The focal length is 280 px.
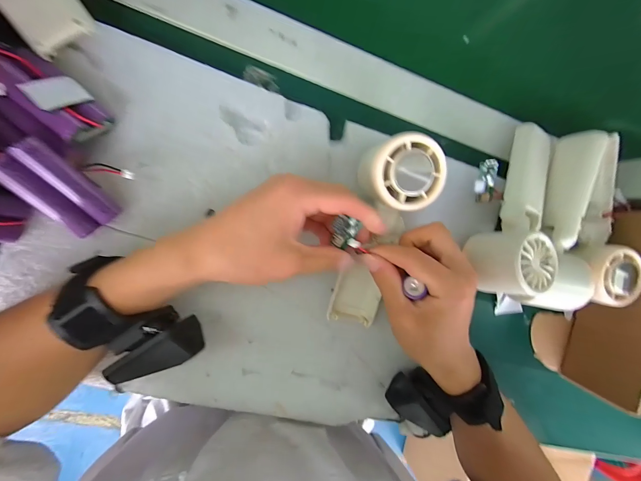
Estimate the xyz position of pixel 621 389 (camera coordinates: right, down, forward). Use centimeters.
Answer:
(28.8, 14.2, 26.9)

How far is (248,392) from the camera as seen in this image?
10.19 inches

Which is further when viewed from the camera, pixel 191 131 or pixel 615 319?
pixel 615 319

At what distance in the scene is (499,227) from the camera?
265 millimetres

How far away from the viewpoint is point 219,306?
0.25 metres

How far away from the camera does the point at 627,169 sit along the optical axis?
1.050 feet

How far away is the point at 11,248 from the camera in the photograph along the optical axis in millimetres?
215

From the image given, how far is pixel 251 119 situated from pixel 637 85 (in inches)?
21.55

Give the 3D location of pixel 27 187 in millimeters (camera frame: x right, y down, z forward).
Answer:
(-193, -35, 185)

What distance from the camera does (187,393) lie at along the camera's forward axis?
248 mm

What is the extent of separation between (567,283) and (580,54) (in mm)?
456

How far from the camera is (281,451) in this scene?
236 mm

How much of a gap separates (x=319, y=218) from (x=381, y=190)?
54 millimetres

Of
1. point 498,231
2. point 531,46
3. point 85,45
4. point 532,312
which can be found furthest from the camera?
point 531,46

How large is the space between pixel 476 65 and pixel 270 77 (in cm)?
66.2

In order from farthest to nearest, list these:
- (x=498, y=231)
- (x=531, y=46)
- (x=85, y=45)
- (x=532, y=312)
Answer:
(x=531, y=46) → (x=532, y=312) → (x=498, y=231) → (x=85, y=45)

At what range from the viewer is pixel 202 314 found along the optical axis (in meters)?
0.24

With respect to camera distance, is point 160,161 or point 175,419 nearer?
point 160,161

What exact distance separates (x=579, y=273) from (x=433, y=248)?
0.569 feet

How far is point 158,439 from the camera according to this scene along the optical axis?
249 mm

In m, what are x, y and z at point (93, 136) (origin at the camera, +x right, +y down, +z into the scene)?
(-0.165, -0.075, 0.204)

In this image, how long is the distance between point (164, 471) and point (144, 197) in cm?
20.6

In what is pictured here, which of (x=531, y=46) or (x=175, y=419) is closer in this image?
(x=175, y=419)
